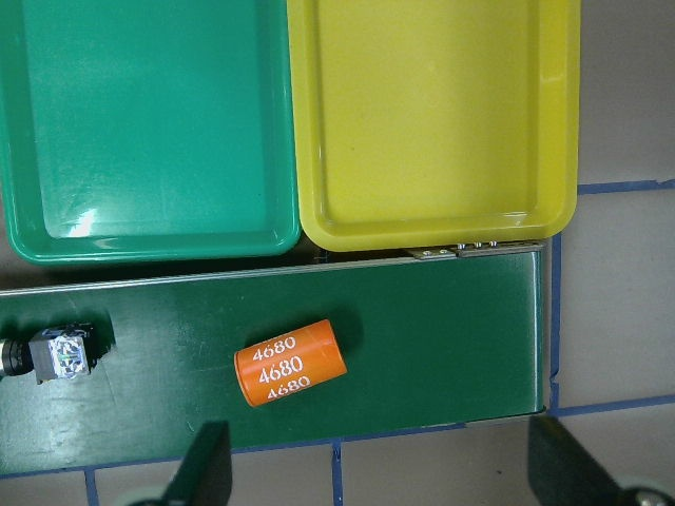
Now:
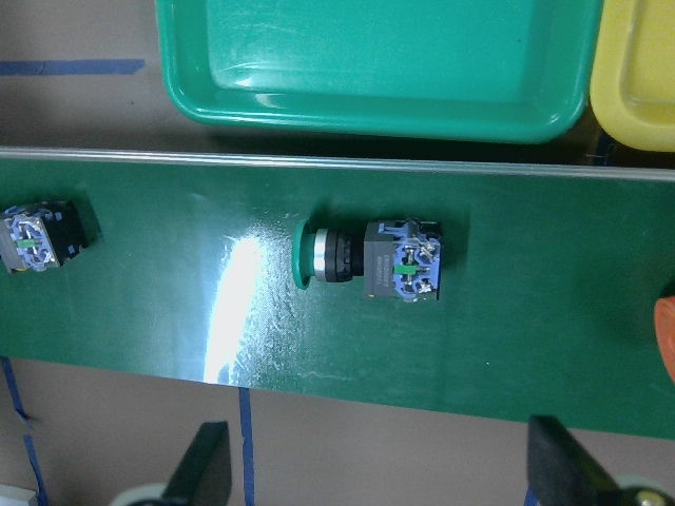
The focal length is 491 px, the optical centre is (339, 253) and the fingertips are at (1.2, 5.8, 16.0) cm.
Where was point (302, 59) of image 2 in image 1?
[116, 214]
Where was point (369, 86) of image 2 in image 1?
[167, 228]
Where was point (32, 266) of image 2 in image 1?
out of view
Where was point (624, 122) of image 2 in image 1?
[323, 237]
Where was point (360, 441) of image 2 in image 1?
out of view
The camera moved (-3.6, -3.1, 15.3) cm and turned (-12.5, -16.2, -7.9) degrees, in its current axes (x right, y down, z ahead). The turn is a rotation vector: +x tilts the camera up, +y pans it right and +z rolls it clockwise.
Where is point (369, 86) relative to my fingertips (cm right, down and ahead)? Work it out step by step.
In image 1: (167, 228)
Lens distortion: small
Without the rotation = (167, 228) rotated by (12.5, 16.2, 7.9) degrees = (321, 108)
Parallax in x = 321 - 369 = -48 px
Pixels from centre = 321 - 339 = -18 px
Depth = (focal length * move right - pixels from centre * move ahead) / parallax = (491 * (-3.6) - (-18) * 15.3) / (-48) = (-1767.6 - (-275.4)) / (-48) = -1492.2 / (-48) = 31.1 cm
Right of the camera = (x - centre x) * depth / focal length = (369 - 339) * 31.1 / 491 = 1.9 cm
Down from the camera = (y - centre y) * depth / focal length = (86 - 253) * 31.1 / 491 = -10.6 cm
From the fingertips = (right, down, depth) - fingertips = (1.9, -10.6, 31.1) - (1.2, 5.8, 16.0) = (0.7, -16.4, 15.1) cm
Would the fingertips close on that exact spot? no
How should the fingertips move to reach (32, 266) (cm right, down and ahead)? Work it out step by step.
In image 1: out of view, so can't triangulate
Depth by eye ~ 29.4 cm
Right of the camera = (x - centre x) * depth / focal length = (32 - 339) * 29.4 / 491 = -18.4 cm
Down from the camera = (y - centre y) * depth / focal length = (266 - 253) * 29.4 / 491 = 0.8 cm
From the fingertips = (right, down, depth) - fingertips = (-18.4, 0.8, 29.4) - (1.2, 5.8, 16.0) = (-19.6, -5.0, 13.4) cm
Would the fingertips close on that exact spot? no
